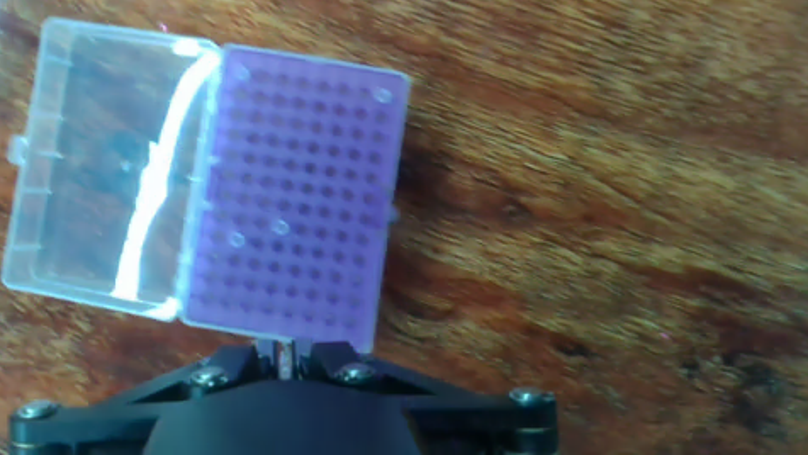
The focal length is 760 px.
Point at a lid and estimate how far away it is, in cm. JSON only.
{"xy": [106, 150], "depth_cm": 37.8}
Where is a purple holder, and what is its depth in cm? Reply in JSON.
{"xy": [309, 117], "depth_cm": 33.3}
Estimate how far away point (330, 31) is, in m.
0.380
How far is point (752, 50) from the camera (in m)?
0.375
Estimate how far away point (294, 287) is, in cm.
32.9
